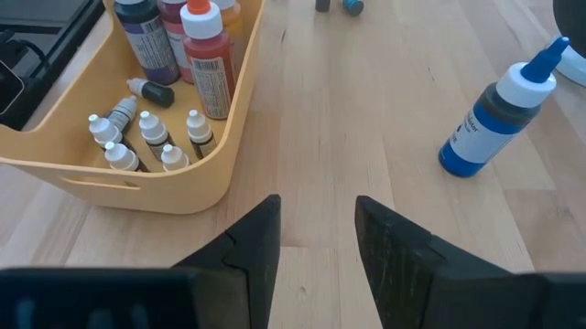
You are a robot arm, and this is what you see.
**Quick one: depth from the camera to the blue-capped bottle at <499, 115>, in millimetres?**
roughly 191 millimetres

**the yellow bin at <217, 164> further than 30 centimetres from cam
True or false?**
false

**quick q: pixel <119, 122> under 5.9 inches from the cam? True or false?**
false

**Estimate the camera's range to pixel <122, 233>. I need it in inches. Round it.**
roughly 8 inches

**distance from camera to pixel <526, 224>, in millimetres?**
roughly 225 millimetres

